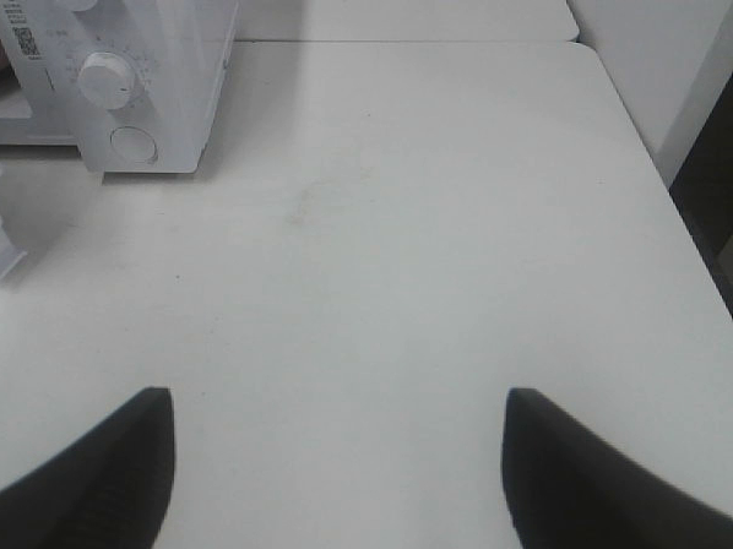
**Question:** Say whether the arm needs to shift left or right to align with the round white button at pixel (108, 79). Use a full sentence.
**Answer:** Relative to the gripper, the round white button at pixel (108, 79) is on the left.

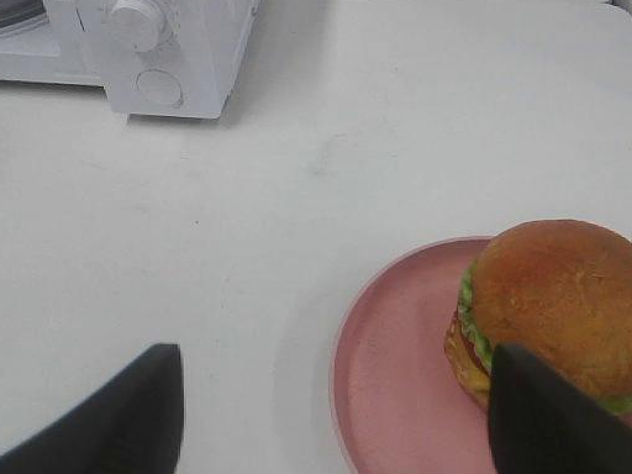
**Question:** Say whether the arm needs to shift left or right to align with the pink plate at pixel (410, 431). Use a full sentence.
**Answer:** Relative to the gripper, the pink plate at pixel (410, 431) is on the right.

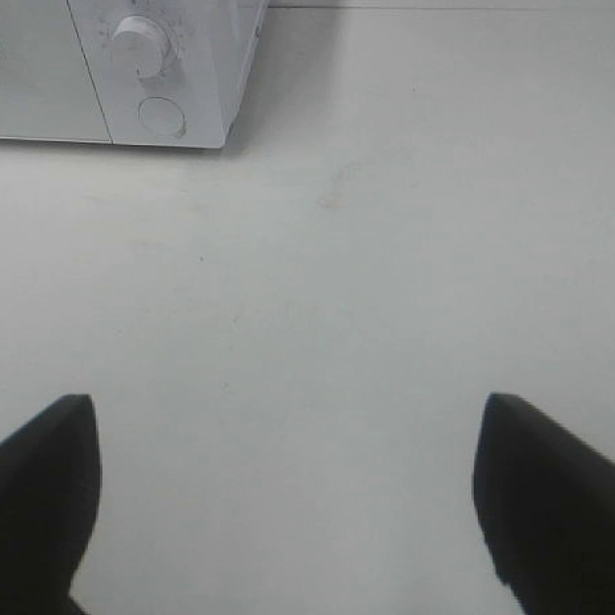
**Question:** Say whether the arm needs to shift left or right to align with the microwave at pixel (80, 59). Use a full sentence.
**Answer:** Relative to the gripper, the microwave at pixel (80, 59) is on the left.

